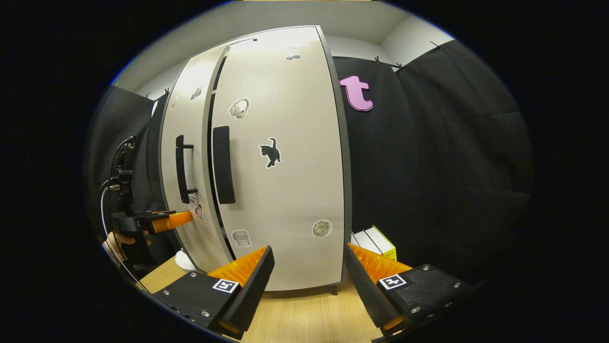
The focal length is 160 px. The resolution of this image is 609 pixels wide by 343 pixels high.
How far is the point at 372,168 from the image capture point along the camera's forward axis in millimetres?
714

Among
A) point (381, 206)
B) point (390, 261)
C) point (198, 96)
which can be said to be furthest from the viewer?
point (381, 206)

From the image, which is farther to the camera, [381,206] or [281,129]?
[381,206]

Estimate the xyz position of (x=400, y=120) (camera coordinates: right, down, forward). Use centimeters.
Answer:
(56.4, -36.7, 71.6)

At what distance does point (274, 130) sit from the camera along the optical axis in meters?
0.240

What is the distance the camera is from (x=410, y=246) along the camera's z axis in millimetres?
705

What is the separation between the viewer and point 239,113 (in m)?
0.230

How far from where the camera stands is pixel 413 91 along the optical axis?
0.671 metres

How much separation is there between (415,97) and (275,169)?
104.9 centimetres

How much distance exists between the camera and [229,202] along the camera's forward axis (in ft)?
0.710

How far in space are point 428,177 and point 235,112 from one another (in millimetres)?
945

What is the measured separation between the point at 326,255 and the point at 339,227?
0.078m

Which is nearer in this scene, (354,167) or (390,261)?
(390,261)

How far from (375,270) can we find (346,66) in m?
1.168

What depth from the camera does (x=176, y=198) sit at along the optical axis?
0.257 meters

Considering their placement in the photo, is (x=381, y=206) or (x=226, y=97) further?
(x=381, y=206)

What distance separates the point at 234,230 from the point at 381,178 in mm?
709

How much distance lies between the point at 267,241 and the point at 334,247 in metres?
0.132

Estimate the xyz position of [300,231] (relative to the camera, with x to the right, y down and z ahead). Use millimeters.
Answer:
(-9, 115, 259)

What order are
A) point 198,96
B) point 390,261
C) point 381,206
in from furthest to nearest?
point 381,206 > point 198,96 > point 390,261

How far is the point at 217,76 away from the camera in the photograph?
0.217 m

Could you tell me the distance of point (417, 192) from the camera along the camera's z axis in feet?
2.310

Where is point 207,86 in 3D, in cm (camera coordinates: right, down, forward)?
(-20.1, -20.7, 21.0)
